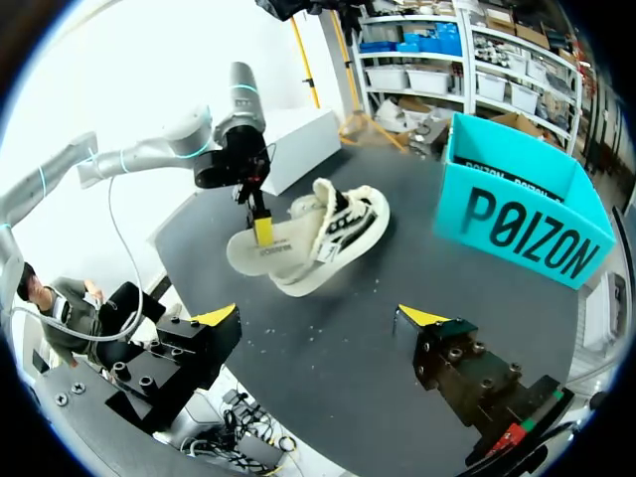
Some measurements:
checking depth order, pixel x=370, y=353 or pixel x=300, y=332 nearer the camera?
Pixel x=370, y=353.
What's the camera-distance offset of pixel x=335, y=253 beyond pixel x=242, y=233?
5.7 cm.
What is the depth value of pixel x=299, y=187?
55.9 cm.
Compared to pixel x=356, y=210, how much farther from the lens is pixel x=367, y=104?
176.4 cm.
